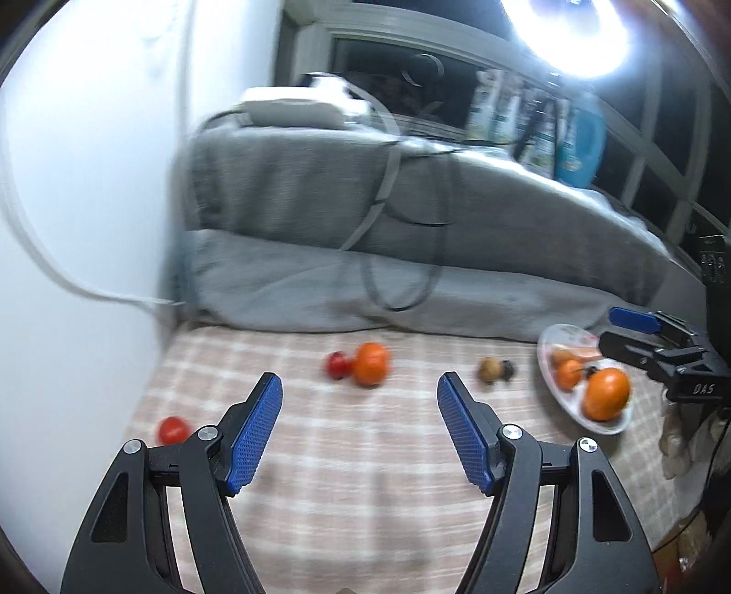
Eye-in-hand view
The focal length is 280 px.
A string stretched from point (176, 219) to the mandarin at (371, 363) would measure 0.27 m.
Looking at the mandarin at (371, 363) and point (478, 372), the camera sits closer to the mandarin at (371, 363).
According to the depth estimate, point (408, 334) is 0.32 m from the camera.
